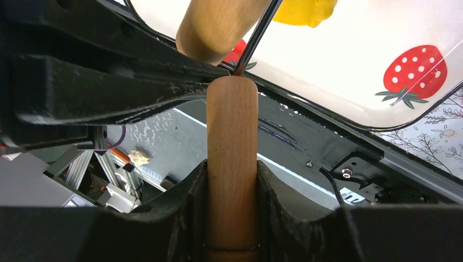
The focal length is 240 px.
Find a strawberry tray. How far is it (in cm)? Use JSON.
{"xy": [370, 65], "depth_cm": 22.8}
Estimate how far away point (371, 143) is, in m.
0.293
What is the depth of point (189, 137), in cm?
46.7
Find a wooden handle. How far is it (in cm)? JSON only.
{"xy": [232, 223], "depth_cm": 10.8}
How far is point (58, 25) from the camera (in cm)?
8.0
